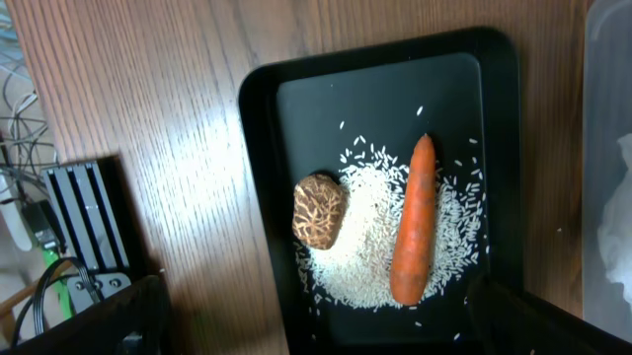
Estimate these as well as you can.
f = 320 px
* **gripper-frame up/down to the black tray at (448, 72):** Up 4 centimeters.
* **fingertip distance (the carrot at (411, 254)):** 17 centimeters.
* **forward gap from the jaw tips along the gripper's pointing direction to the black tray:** 18 centimeters.
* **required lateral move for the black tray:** Right.
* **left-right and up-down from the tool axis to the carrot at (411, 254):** Right 7 centimeters, down 9 centimeters.
